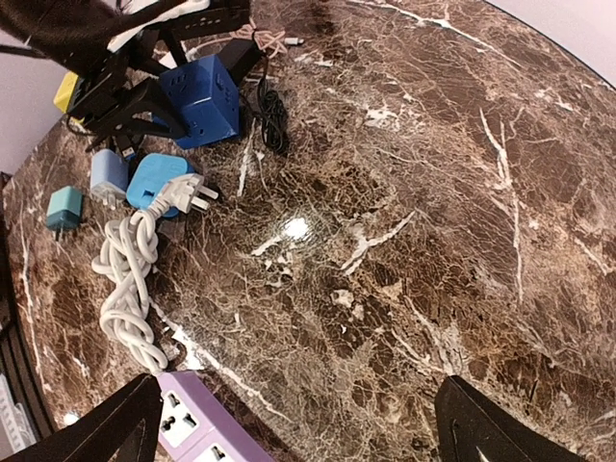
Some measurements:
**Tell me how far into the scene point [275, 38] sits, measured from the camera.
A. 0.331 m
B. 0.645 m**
A

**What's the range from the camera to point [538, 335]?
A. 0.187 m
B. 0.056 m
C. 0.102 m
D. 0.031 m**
A

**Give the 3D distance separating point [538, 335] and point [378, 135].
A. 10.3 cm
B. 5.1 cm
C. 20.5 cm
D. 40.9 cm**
C

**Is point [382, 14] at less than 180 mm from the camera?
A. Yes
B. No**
B

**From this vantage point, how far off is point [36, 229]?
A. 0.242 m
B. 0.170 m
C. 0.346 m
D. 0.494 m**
C

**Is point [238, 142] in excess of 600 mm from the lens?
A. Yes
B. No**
B

